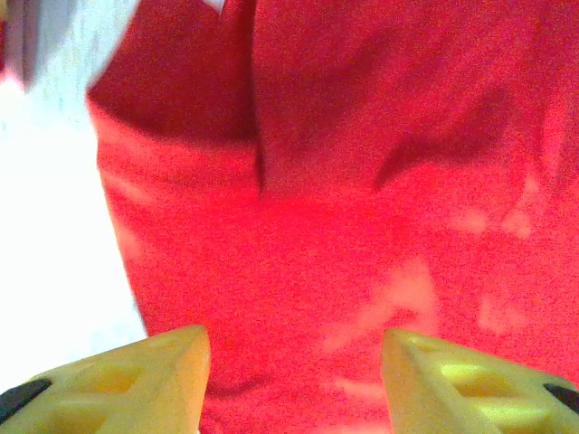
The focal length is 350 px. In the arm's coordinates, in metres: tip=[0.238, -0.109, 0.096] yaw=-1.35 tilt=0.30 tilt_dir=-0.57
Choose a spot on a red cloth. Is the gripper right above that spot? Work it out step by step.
Red cloth: pixel (330, 172)
Going straight down, the gripper lands at: (258, 243)
Offset right in the picture ~ 0.034 m
Offset up in the picture ~ 0.034 m
Picture right, in the arm's axes = (cos(yaw), sin(yaw)) = (cos(-1.35), sin(-1.35)) = (0.219, -0.976)
Picture up, in the arm's axes = (-sin(yaw), cos(yaw)) = (0.976, 0.219)
Move = offset right * picture right + offset up * picture up = 0.034 * (0.219, -0.976) + 0.034 * (0.976, 0.219) = (0.041, -0.026) m
New position = tip + move = (0.238, -0.109) + (0.041, -0.026) = (0.279, -0.135) m
Length of the move = sqrt(0.041**2 + (-0.026)**2) = 0.049 m
Lined up (within 0.02 m)? 0.049 >= 0.02, so no
